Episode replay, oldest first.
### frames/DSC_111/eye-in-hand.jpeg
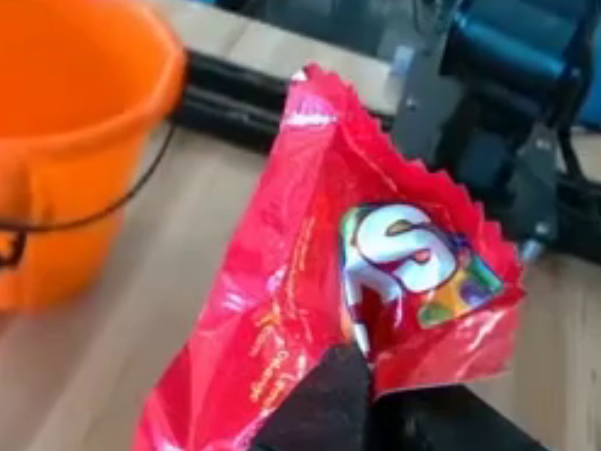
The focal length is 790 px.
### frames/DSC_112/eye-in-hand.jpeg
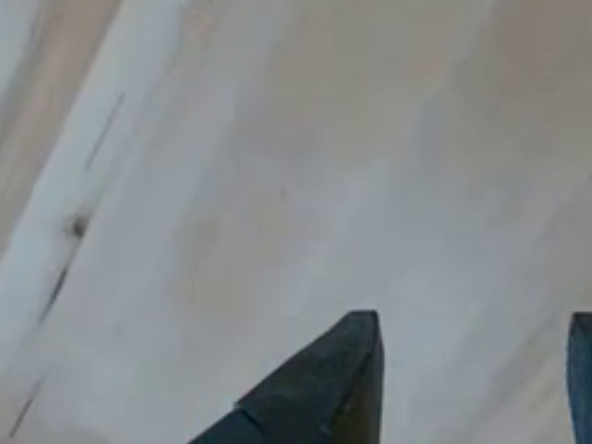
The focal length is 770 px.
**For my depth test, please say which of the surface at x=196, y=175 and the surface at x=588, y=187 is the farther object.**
The surface at x=196, y=175

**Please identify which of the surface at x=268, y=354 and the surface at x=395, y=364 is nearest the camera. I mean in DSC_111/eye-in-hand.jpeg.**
The surface at x=395, y=364

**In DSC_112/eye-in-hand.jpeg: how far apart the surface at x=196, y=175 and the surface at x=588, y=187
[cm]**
About 11.4 centimetres

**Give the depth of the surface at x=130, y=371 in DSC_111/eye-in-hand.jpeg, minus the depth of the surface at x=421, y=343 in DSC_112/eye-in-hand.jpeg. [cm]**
17.1 centimetres

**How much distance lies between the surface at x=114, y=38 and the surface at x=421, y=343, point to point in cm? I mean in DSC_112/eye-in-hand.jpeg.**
About 12.6 centimetres

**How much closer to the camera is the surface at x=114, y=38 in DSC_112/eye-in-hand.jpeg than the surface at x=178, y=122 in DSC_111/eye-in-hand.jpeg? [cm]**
33.9 centimetres

